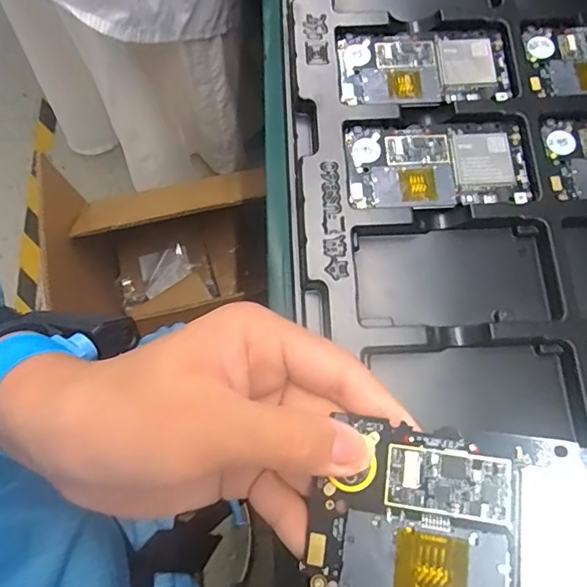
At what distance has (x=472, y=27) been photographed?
1.292 feet

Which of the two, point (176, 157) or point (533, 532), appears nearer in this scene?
point (533, 532)

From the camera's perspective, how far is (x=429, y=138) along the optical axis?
0.37m

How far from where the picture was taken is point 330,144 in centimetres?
36.3

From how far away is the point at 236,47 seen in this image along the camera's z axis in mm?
845

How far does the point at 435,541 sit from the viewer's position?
185 millimetres

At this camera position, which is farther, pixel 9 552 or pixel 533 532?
pixel 9 552

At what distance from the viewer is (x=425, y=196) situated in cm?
35.5

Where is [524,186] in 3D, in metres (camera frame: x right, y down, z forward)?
(0.163, -0.076, 0.357)

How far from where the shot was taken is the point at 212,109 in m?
0.89

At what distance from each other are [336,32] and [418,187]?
14.4 centimetres

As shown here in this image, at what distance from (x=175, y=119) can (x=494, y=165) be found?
665 millimetres

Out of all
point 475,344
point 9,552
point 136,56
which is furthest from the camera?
point 136,56

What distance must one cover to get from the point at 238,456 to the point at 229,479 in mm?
48

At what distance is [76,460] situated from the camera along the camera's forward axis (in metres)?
0.19

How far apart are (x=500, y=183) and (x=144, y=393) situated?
0.29 metres

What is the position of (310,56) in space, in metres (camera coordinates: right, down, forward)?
(0.013, -0.181, 0.386)

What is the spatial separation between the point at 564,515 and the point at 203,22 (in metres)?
0.76

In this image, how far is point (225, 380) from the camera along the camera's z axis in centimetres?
20.0

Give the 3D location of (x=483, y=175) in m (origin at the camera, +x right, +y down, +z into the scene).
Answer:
(0.135, -0.084, 0.360)

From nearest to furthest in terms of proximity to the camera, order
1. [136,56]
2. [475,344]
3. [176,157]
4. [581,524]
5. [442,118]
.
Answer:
1. [581,524]
2. [475,344]
3. [442,118]
4. [136,56]
5. [176,157]

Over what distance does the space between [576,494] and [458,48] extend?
0.34m

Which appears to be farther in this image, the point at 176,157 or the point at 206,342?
the point at 176,157
